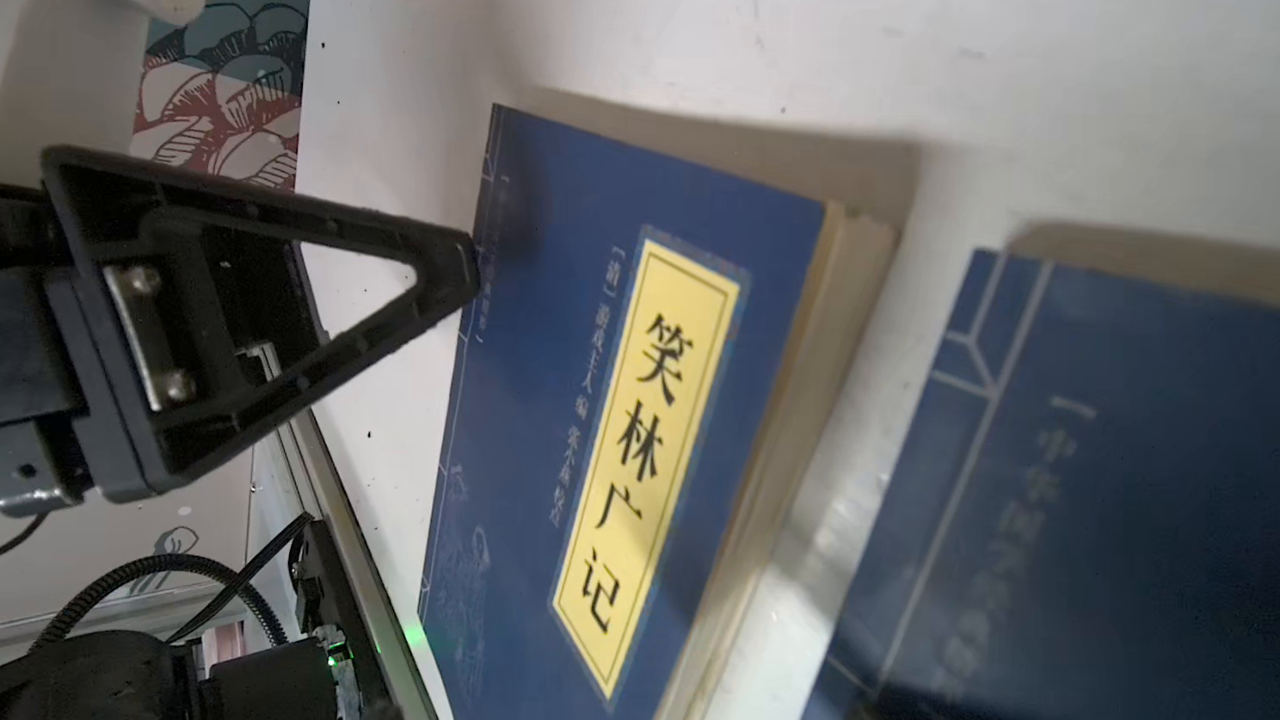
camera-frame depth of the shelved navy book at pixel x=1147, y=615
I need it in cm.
about 6.9 centimetres
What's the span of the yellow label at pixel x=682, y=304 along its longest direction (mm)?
about 92 millimetres
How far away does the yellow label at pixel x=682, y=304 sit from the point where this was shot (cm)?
about 11.2 centimetres
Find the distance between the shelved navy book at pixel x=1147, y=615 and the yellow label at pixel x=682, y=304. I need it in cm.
about 7.9 centimetres
